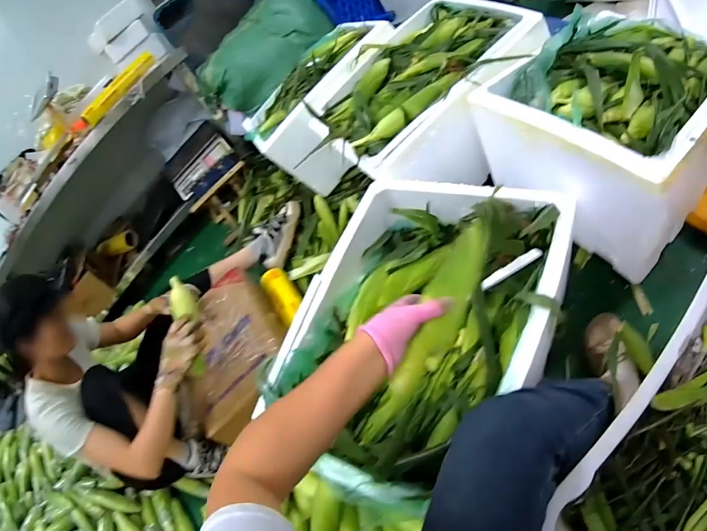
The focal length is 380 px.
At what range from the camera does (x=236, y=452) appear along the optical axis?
34.9cm

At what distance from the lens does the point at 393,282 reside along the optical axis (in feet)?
2.608

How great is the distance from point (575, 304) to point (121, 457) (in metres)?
1.148

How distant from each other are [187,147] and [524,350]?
1.900 meters

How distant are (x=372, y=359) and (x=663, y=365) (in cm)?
38.6

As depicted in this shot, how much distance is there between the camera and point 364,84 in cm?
96.9

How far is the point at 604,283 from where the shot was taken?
800mm

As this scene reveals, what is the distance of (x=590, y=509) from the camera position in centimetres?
47.8

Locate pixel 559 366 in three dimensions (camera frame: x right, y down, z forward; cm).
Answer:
(45.4, 22.5, 73.7)

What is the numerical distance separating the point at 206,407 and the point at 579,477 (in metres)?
0.854

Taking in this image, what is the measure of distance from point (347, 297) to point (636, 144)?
2.100 ft

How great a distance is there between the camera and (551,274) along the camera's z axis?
55.2 cm

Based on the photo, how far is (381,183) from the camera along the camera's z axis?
84.8 centimetres

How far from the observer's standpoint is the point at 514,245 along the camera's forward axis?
63.7 centimetres

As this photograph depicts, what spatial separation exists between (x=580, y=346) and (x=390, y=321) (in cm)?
56.0

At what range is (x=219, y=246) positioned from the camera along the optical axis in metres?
1.752

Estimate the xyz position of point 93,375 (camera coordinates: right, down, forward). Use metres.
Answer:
(-0.675, 0.262, 0.774)

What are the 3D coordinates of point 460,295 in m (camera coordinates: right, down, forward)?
(0.149, 0.042, 0.520)
